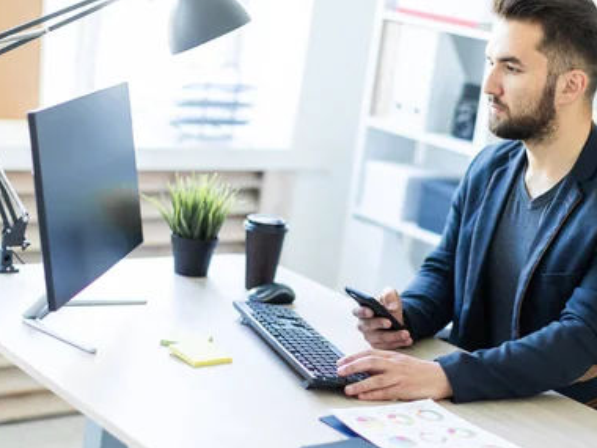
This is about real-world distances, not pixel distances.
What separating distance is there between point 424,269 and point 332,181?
65.0 inches

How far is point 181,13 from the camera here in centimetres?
222

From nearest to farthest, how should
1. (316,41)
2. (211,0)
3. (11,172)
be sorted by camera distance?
(211,0) → (11,172) → (316,41)

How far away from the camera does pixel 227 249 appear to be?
12.8ft

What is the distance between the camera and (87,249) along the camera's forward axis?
83.1 inches

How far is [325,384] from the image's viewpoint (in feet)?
6.29

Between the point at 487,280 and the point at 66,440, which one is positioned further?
the point at 66,440

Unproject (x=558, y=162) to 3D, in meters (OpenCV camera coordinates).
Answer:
(0.48, -0.11, 2.26)

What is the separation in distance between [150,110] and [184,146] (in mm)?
250

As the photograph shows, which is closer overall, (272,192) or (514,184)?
(514,184)

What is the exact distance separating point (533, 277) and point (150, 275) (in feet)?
2.51

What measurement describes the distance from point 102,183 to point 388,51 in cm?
185

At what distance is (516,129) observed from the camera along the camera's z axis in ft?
7.29

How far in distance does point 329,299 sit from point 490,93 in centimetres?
53

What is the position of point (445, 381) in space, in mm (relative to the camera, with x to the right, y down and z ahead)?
(235, 251, 1939)

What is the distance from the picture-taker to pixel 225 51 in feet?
13.2

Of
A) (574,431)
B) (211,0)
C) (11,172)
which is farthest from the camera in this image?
(11,172)

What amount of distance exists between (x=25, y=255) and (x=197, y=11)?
59.0 inches

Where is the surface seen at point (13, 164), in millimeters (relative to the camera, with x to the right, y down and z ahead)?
(-755, -158, 3292)

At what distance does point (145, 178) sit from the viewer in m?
3.64

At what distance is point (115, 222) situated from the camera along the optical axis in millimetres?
2248

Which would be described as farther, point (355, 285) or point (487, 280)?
point (355, 285)

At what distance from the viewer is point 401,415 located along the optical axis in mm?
1838
